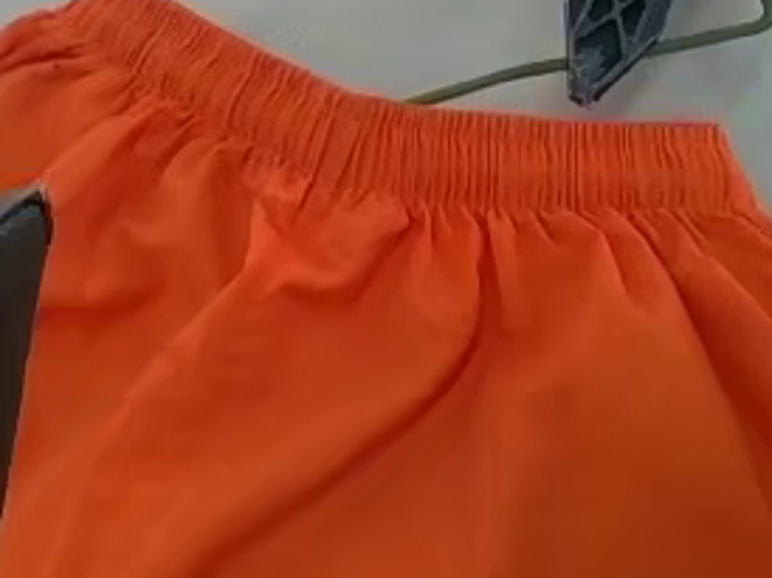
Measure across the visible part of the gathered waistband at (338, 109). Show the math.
True span ≈ 23.2 cm
Endpoints: (85, 45), (732, 210)
Span in pixels = √((732 − 85)² + (210 − 45)²) = 668 px
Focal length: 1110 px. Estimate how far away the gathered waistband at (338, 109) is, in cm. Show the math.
Depth = focal length × true span / span in pixels = 1110 × 23.2 / 668 = 38.6 cm
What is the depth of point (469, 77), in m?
0.404
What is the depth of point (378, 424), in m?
0.292
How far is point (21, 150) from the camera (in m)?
0.387
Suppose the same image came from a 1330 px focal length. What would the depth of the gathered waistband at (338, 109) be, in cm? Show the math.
Depth = focal length × true span / span in pixels = 1330 × 23.2 / 668 = 46.2 cm
